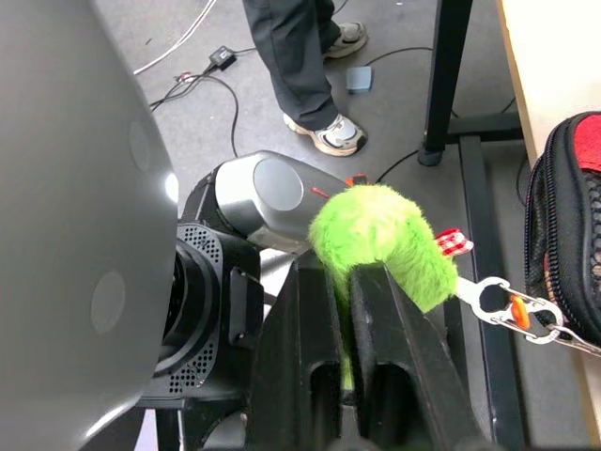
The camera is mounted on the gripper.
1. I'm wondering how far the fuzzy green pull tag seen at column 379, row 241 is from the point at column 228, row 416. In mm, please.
236 millimetres
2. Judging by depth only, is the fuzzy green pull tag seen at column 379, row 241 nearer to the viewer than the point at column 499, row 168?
yes
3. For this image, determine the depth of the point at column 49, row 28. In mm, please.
99 millimetres
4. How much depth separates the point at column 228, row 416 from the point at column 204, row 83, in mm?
979 millimetres
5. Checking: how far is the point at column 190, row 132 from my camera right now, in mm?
1189 millimetres
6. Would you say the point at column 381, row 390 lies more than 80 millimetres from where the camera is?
no
